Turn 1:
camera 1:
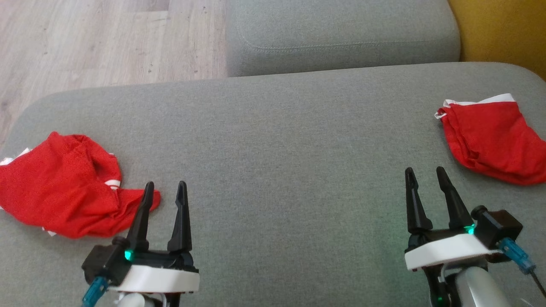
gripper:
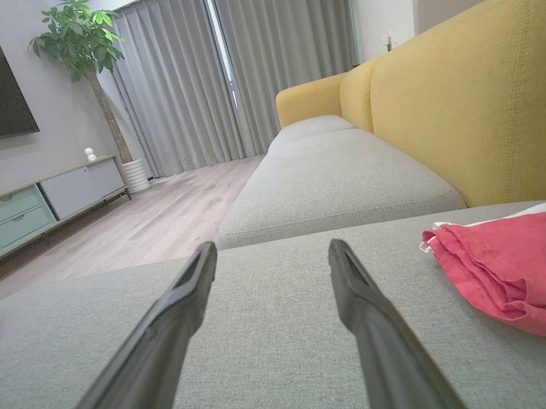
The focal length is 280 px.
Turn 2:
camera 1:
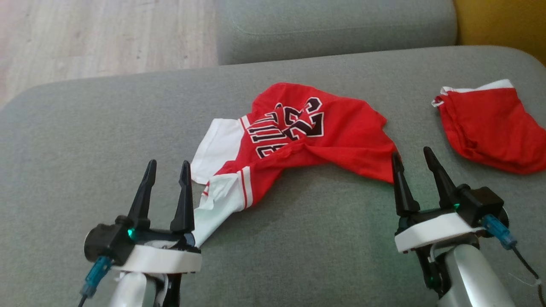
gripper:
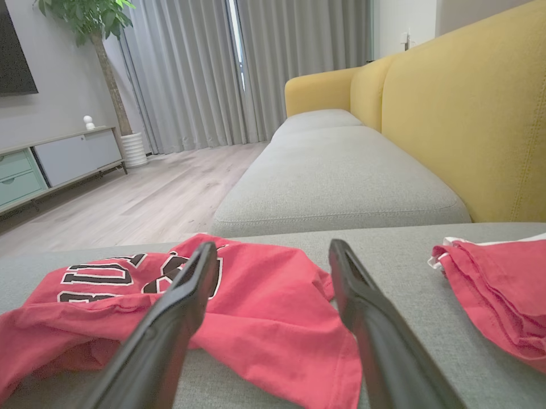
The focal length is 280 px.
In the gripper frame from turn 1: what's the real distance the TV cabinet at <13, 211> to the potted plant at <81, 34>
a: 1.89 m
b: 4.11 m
a
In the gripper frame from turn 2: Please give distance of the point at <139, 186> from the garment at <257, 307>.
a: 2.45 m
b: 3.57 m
a
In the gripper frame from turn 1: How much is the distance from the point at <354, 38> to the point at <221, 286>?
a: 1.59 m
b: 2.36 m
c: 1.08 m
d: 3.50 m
d
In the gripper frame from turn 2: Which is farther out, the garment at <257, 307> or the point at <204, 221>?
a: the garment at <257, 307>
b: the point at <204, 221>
b
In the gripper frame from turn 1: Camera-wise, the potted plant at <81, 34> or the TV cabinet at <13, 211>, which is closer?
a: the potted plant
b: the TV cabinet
b
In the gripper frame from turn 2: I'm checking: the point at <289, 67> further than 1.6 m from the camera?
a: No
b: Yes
b
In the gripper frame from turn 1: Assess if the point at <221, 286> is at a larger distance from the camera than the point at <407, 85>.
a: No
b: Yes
a
